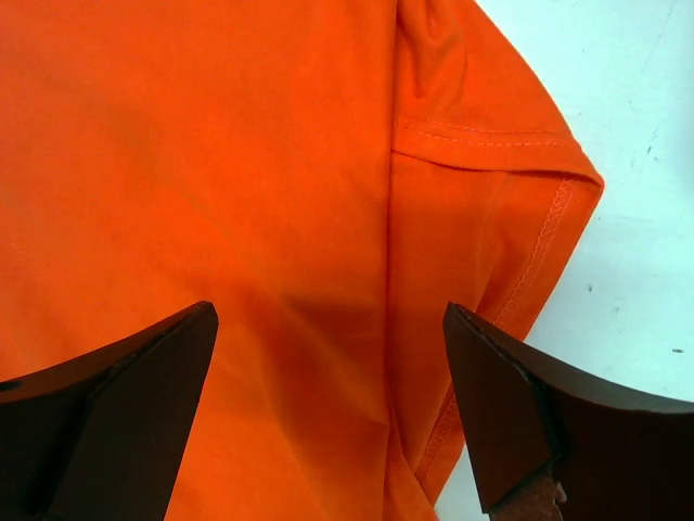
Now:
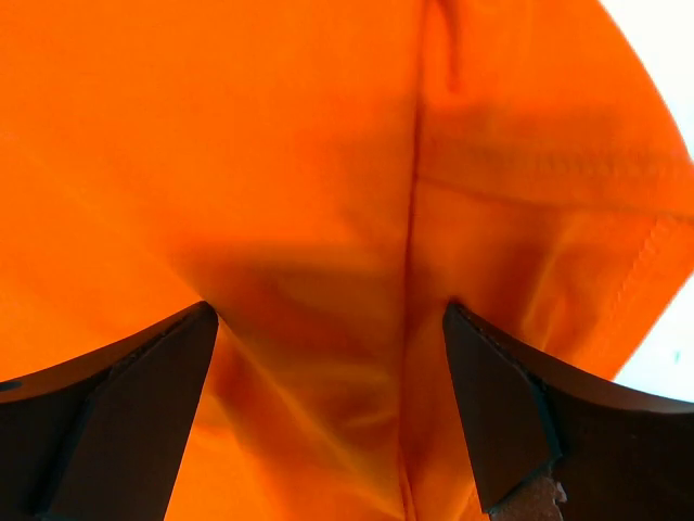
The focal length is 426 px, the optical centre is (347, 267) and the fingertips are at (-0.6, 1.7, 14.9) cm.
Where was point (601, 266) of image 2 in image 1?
[524, 218]
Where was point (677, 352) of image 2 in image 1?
[589, 286]
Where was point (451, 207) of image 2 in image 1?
[418, 174]
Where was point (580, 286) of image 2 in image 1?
[511, 233]
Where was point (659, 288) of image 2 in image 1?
[567, 233]
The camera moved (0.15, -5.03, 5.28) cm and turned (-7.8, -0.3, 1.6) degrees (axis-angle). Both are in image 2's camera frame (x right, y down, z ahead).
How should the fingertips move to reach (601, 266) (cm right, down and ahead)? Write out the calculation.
Match in image 1: (524, 218)
Lens distortion: small
With the camera's turn undone = (524, 218) rotated by (7.8, 0.3, -1.6) degrees = (529, 153)
Parallax in y = 153 - 266 = -113 px
Pixels from centre = 153 - 267 = -114 px
Depth = (focal length · move down - pixels from centre · move ahead) / parallax = (426 · (-5.03) - (-114) · 5.28) / (-113) = (-2142.78 - (-601.92)) / (-113) = -1540.86 / (-113) = 13.6 cm
Right of the camera = (x - centre x) · depth / focal length = (601 - 347) · 13.6 / 426 = 8.1 cm
Down from the camera = (y - centre y) · depth / focal length = (266 - 267) · 13.6 / 426 = 0.0 cm
Offset = (right, down, depth) - fingertips = (8.1, 0.0, 13.6) - (-0.6, 1.7, 14.9) = (8.7, -1.7, -1.3) cm
Between the fingers? no
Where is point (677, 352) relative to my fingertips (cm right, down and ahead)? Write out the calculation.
Match in image 1: (589, 286)
Lens distortion: small
With the camera's turn undone = (589, 286) rotated by (7.8, 0.3, -1.6) degrees = (593, 221)
Parallax in y = 221 - 352 = -131 px
Pixels from centre = 221 - 267 = -46 px
Depth = (focal length · move down - pixels from centre · move ahead) / parallax = (426 · (-5.03) - (-46) · 5.28) / (-131) = (-2142.78 - (-242.88)) / (-131) = -1899.9 / (-131) = 14.5 cm
Right of the camera ≈ 11.4 cm
Down from the camera ≈ 2.9 cm
Offset = (right, down, depth) - fingertips = (11.4, 2.9, 14.5) - (-0.6, 1.7, 14.9) = (12.0, 1.2, -0.4) cm
Between the fingers? no
